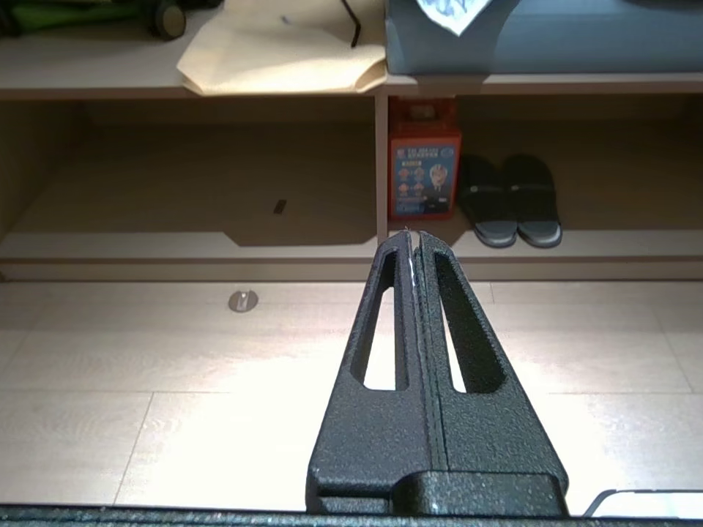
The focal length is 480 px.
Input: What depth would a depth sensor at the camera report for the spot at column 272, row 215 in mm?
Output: 1024
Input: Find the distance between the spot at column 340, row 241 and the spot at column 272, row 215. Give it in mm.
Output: 167
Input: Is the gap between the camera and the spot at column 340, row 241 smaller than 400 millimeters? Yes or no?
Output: No.
